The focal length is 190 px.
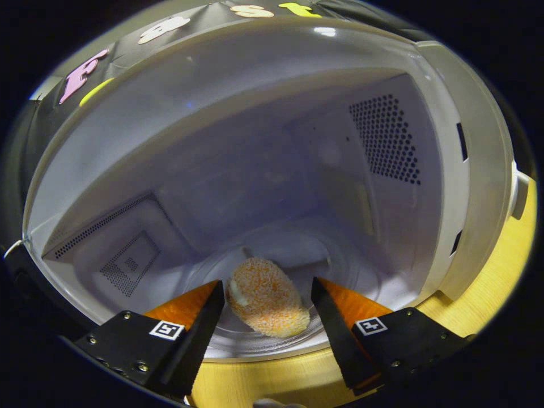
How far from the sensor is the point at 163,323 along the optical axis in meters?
0.059

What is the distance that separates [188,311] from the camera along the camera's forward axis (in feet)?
0.273

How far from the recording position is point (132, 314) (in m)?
0.058

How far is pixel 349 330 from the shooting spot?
6.4cm

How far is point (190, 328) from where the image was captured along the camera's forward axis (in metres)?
0.066

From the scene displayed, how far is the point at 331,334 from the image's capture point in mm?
79

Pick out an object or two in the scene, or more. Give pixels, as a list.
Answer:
- crumb-coated round bun (267,298)
- glass turntable (331,267)
- white microwave (467,170)

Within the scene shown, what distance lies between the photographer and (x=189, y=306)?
0.089 metres

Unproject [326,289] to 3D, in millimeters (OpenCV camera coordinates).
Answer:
(41, 71, 116)

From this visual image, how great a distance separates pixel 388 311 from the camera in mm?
73

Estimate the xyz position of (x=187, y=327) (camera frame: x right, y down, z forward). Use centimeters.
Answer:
(-4.4, 7.3, 6.6)
